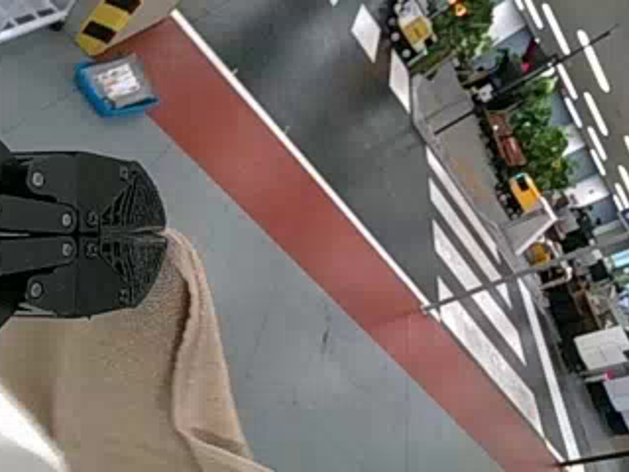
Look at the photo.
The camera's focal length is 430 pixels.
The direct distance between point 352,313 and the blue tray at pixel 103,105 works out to 1.8 metres.
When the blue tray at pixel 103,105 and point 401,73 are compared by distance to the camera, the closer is the blue tray at pixel 103,105.
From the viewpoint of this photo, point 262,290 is 2.1 metres away.
